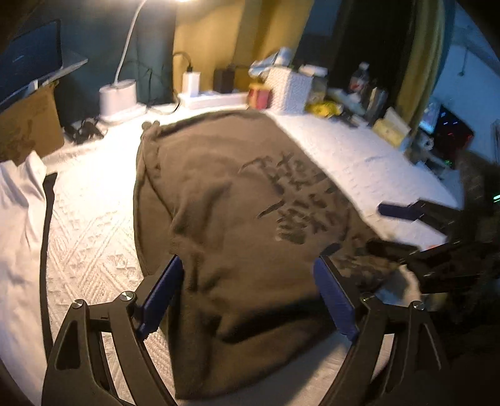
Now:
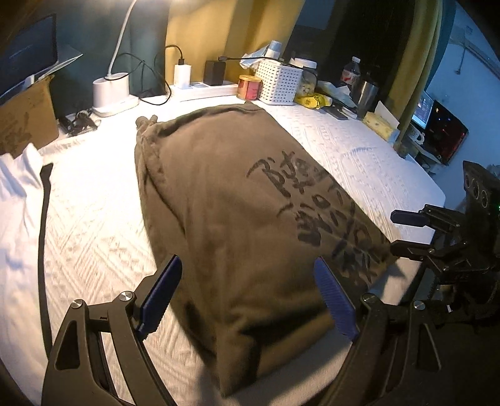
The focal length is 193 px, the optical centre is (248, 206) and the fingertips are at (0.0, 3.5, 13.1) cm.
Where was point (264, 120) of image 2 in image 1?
[266, 124]
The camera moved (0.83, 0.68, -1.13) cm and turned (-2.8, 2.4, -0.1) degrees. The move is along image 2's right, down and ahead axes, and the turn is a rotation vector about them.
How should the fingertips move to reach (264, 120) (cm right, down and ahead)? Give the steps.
In image 1: (266, 124)
Lens distortion: small
Without the rotation = (266, 124) rotated by (2.8, -2.4, 0.1) degrees = (258, 113)
Shift in y = 113 - 120 = -7 px, too small to triangulate
Depth by eye ~ 30.5 cm
Right of the camera ~ 2.8 cm
Down from the camera ~ -14.8 cm
Offset = (right, down, depth) - fingertips = (2.8, -14.8, 30.5) - (0.0, 3.5, 13.1) = (2.8, -18.3, 17.4) cm
Between the fingers? no
